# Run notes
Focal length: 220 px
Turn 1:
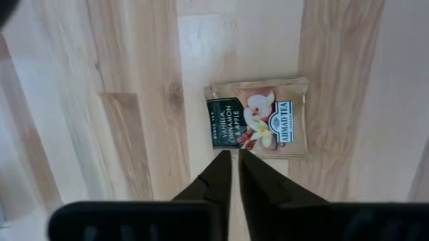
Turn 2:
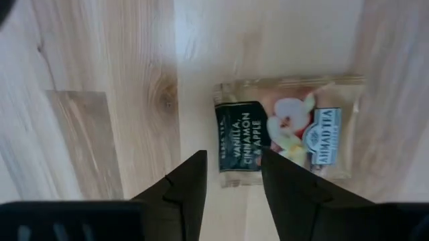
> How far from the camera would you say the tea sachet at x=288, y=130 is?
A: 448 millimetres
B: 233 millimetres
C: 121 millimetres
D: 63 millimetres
C
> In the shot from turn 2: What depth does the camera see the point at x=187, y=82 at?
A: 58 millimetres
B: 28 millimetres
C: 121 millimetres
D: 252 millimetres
C
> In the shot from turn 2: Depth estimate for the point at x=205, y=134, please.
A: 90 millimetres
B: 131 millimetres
B
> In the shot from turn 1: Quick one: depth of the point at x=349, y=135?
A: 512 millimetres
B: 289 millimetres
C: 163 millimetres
C
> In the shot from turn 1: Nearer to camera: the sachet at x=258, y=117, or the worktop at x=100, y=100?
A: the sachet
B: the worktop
A
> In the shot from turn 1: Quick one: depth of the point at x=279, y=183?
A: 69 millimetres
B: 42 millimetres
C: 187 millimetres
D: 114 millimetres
A
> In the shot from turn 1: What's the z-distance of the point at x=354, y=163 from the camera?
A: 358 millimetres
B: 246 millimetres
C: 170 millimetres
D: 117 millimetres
C
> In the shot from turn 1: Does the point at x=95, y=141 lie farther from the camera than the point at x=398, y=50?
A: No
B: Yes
B
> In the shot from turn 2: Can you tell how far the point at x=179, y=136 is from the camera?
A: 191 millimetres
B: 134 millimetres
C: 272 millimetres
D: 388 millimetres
B
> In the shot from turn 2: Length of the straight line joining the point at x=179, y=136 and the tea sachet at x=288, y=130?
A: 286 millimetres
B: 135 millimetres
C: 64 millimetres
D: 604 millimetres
C
